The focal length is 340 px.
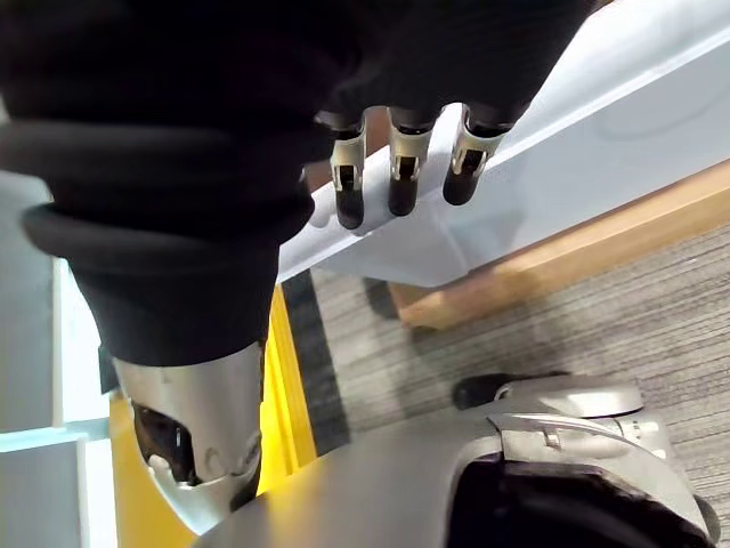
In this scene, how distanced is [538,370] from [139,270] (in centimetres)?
57.3

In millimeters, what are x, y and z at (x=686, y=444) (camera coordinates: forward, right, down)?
(437, 414, 196)

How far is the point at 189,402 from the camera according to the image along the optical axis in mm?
72

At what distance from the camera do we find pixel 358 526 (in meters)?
0.07

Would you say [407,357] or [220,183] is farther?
[407,357]

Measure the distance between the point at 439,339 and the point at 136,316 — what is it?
0.57 meters

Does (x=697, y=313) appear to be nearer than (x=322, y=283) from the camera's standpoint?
Yes

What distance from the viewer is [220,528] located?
8.2cm

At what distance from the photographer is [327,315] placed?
0.70 m

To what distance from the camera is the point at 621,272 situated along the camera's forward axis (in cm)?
49.4

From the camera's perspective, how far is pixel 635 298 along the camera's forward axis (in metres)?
0.48

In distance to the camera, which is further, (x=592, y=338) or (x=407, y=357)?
(x=407, y=357)

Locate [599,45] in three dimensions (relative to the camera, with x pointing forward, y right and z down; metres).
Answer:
(0.127, 0.088, -0.089)

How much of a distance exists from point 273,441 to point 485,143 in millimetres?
534

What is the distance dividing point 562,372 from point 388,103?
0.55 m

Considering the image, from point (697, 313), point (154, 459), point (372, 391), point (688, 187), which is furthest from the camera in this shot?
point (372, 391)

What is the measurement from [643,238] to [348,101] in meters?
0.48

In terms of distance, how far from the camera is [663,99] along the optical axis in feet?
0.60

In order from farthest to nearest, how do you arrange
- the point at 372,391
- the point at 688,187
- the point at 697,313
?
1. the point at 372,391
2. the point at 697,313
3. the point at 688,187

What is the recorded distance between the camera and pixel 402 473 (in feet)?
0.29

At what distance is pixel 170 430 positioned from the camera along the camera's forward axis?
0.247 feet

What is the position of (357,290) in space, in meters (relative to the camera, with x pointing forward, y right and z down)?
(0.677, 0.002, 0.003)

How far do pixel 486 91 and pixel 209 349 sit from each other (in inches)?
2.86
